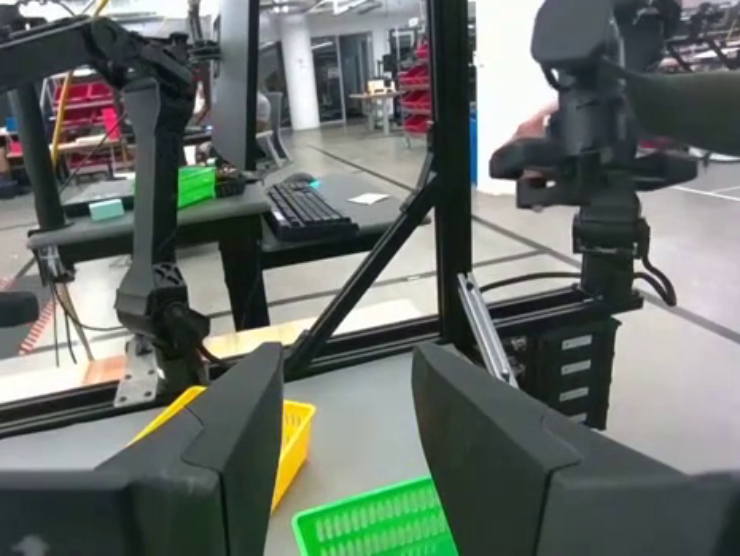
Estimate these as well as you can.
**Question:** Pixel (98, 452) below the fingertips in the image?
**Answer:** yes

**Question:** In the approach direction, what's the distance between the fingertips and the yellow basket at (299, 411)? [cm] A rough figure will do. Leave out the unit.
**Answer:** 34

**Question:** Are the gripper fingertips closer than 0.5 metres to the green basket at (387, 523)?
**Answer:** yes

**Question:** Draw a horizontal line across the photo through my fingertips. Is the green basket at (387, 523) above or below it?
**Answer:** below

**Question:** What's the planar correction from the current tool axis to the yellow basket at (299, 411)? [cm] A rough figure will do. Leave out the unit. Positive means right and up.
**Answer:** -1, -25

